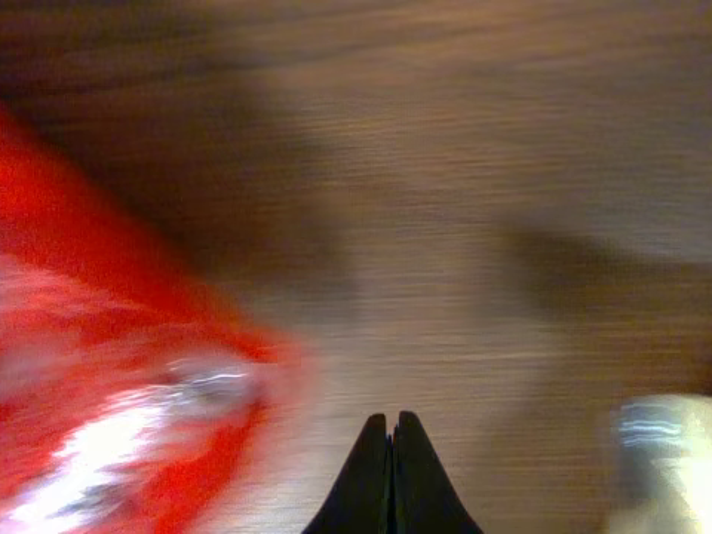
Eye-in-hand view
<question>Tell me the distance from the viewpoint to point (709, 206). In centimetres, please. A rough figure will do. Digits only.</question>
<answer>9</answer>
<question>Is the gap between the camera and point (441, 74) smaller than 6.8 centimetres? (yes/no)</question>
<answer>No.</answer>
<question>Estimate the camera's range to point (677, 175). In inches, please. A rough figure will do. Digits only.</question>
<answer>3</answer>
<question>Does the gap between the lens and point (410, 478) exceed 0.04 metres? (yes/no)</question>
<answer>Yes.</answer>
